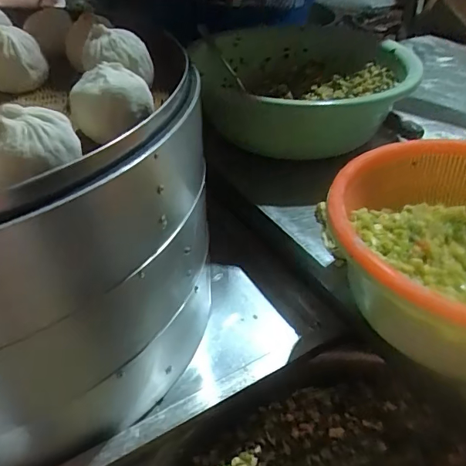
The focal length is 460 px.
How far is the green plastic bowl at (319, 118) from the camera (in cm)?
75.1
